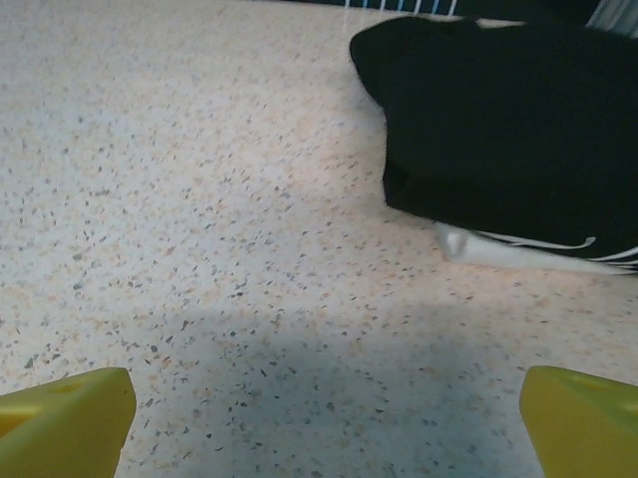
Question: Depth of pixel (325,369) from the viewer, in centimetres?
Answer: About 16.4cm.

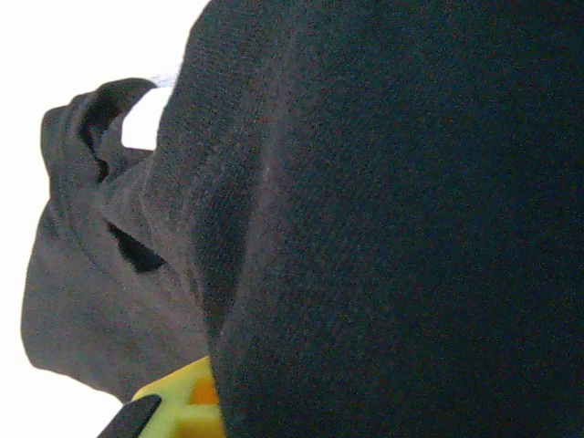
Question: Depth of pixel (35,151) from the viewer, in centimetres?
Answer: About 23.3cm.

